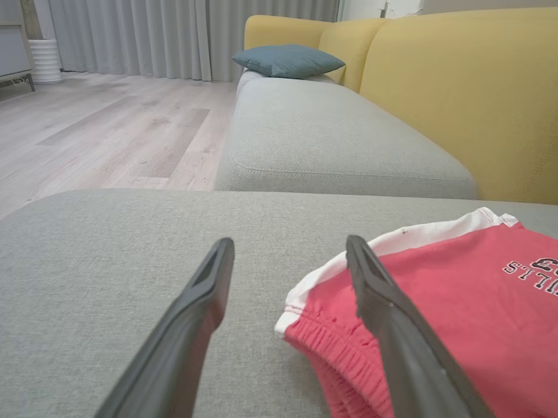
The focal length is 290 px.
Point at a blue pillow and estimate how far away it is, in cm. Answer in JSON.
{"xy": [292, 60], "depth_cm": 147.1}
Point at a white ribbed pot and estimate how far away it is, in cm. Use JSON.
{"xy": [43, 47], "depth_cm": 235.1}
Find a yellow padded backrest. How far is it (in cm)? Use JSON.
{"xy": [525, 85], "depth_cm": 54.8}
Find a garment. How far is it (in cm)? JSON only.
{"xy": [537, 312], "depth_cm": 19.6}
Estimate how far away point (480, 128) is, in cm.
65.3
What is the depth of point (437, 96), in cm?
82.0
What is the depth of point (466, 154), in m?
0.693
